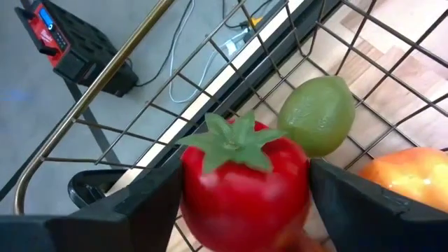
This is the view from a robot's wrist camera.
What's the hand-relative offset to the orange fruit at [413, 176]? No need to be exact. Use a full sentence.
In the end effector's own frame, reaching the orange fruit at [413, 176] takes a move of 8 centimetres to the right, 1 centimetre down and 0 centimetres forward.

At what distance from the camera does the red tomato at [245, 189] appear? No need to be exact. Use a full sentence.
Relative to the camera, the red tomato at [245, 189] sits at a depth of 9 centimetres.

